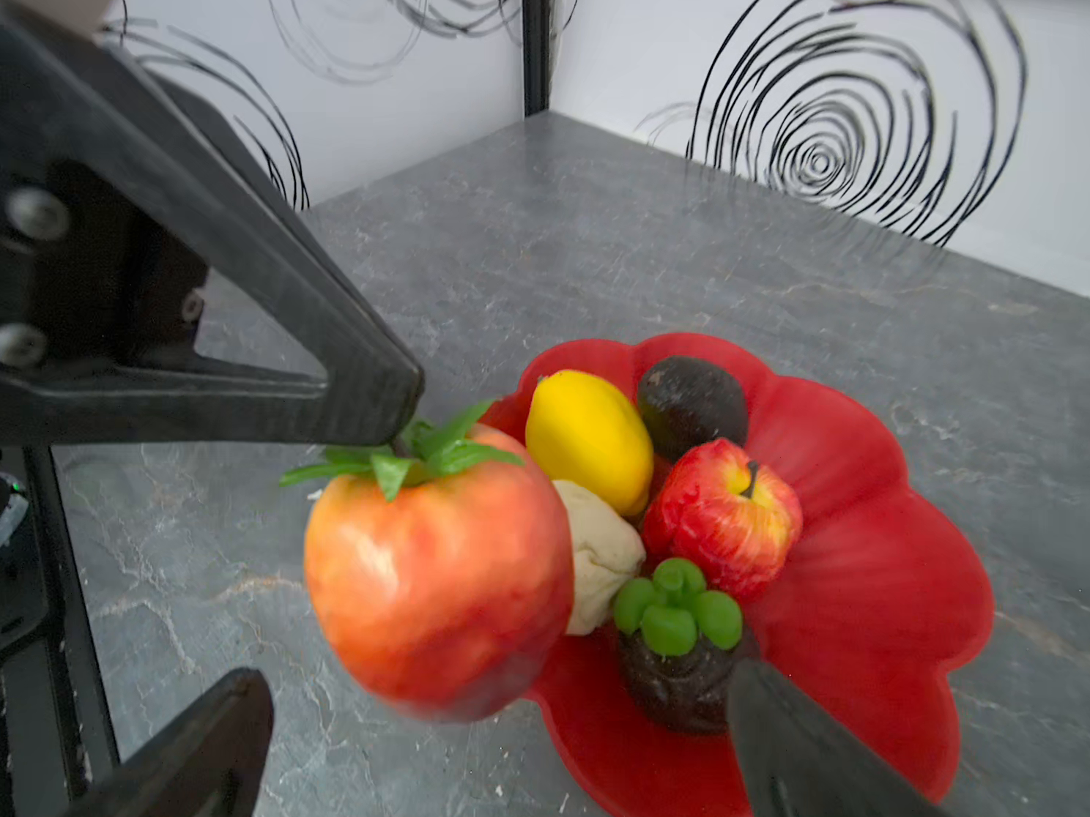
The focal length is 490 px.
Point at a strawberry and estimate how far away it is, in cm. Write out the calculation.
Location: (434, 572)
Endpoints: (314, 612), (570, 531)
Span in pixels = sqrt((570 - 314)^2 + (612 - 531)^2) = 269 px
Actual span ≈ 5.3 cm
Distance = focal length * actual span / span in pixels = 490 * 5.3 / 269 = 9.7 cm
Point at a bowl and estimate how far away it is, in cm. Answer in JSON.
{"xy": [877, 580], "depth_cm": 24.6}
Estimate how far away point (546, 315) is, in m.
0.435
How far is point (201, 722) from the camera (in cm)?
7.7
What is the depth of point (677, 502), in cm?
23.9
